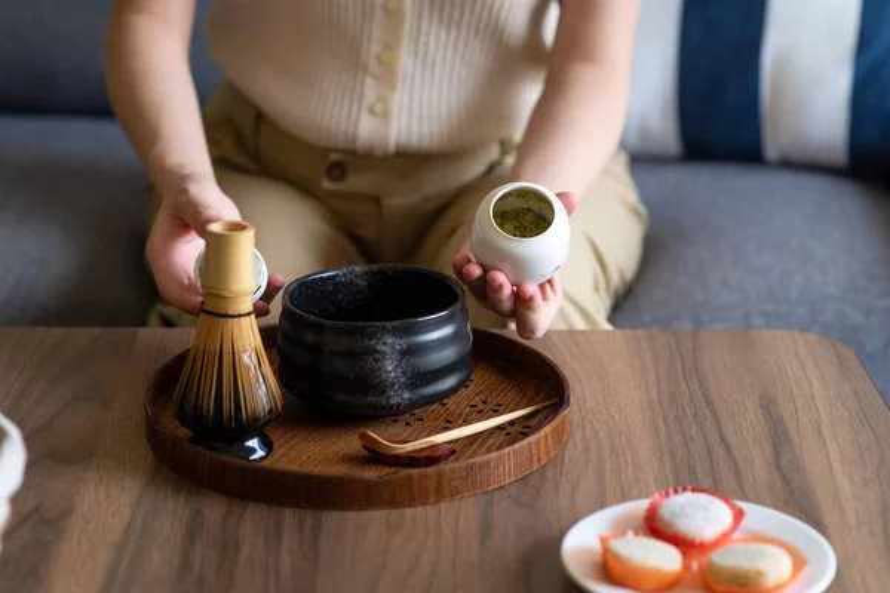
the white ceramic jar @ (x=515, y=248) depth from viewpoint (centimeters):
116.1
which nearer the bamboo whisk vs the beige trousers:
bamboo whisk
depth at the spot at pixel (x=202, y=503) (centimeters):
106.6
